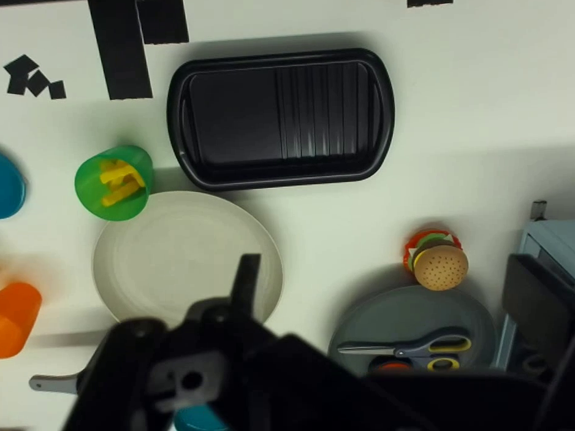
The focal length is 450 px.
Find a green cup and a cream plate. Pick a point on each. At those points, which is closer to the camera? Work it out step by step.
Green cup: at (89, 185), depth ≈ 49.7 cm
Cream plate: at (176, 250), depth ≈ 60.8 cm
Depths: 49.7 < 60.8
Answer: green cup
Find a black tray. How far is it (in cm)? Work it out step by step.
Location: (234, 118)
Edges: (167, 128), (394, 112)
Size in pixels = sqrt((394 - 167)^2 + (128 - 112)^2) = 228 px
Actual size ≈ 25.6 cm
Depth = focal length * actual size / size in pixels = 450 * 25.6 / 228 = 50.5 cm
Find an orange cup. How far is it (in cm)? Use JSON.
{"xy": [0, 321], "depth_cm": 56.4}
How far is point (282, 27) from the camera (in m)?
0.49
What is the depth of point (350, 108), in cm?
52.4
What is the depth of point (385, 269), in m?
0.63
